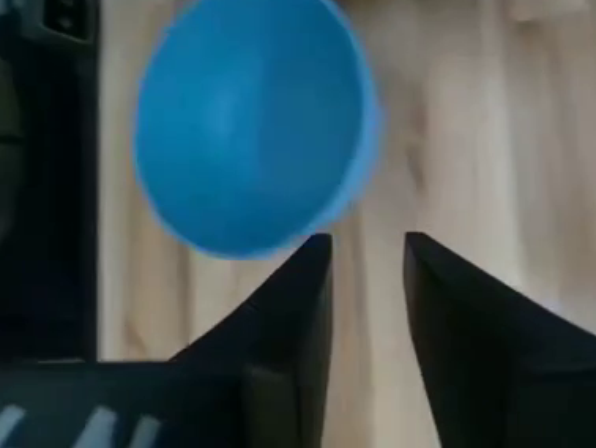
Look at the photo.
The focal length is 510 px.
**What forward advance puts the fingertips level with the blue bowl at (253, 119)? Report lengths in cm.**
Approx. 23.2 cm.

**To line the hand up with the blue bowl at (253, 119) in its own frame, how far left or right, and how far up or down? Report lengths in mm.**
59 mm left / 33 mm down.

